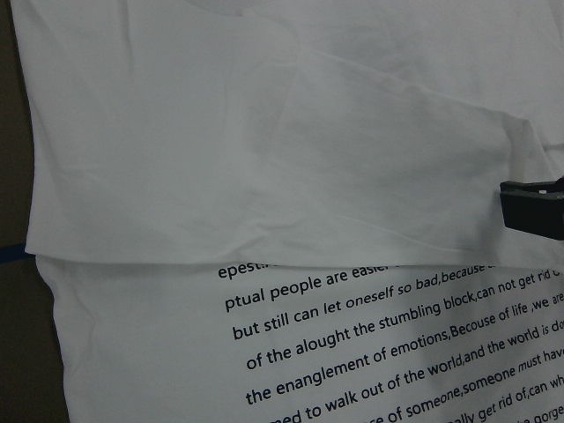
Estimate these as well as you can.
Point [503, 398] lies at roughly 33.6 centimetres from the camera.
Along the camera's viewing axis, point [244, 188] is 30.8 centimetres out.
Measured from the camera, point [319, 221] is 31.8 centimetres away.
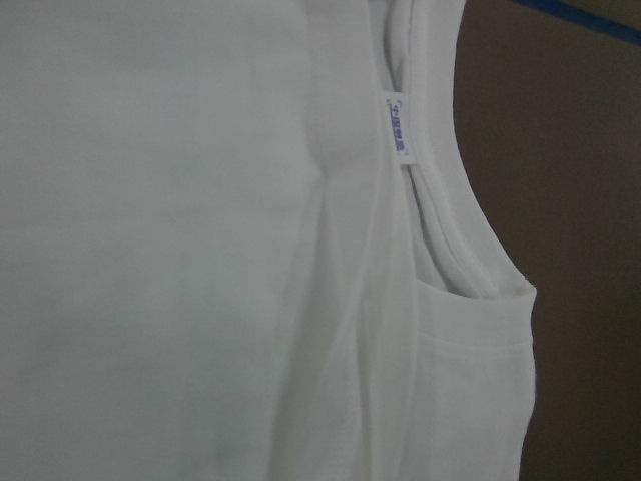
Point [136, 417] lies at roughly 14.0 centimetres from the camera.
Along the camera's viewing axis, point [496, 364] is 20.2 centimetres out.
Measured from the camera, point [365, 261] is 18.0 centimetres away.
